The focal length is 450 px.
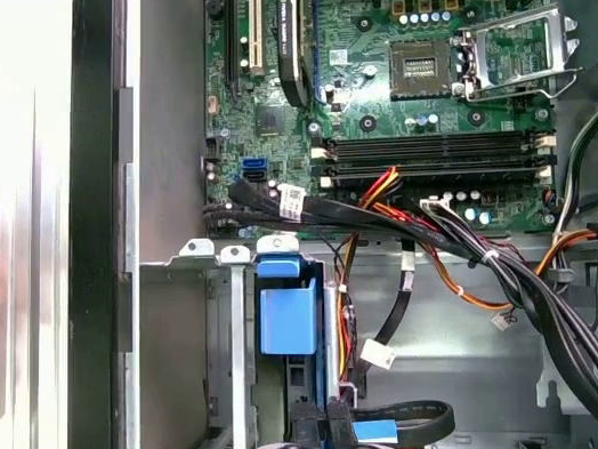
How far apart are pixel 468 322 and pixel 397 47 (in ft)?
0.660

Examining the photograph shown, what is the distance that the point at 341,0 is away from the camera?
1.102 ft

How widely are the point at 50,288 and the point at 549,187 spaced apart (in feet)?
1.249

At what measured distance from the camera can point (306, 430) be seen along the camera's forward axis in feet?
0.435

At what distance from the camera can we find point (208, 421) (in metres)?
0.318

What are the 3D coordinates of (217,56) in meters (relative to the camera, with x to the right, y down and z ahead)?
(-0.061, -0.125, 0.342)

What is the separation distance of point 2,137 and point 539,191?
421mm

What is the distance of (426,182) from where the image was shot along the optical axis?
30.1 cm

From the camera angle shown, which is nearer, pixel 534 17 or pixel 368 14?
pixel 534 17

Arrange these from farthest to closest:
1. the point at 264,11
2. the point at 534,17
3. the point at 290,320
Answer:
the point at 264,11, the point at 534,17, the point at 290,320

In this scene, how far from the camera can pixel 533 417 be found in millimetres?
307

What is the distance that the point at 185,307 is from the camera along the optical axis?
291 millimetres

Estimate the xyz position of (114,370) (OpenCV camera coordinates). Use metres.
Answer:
(-0.071, 0.056, 0.171)

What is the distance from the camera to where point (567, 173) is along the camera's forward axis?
303mm

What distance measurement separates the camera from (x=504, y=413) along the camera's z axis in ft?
1.015

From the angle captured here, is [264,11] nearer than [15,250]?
Yes

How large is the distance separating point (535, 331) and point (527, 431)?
0.069m

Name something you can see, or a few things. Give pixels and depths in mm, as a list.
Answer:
- light blue plug (377, 430): 153 mm
- blue handle (285, 304): 181 mm
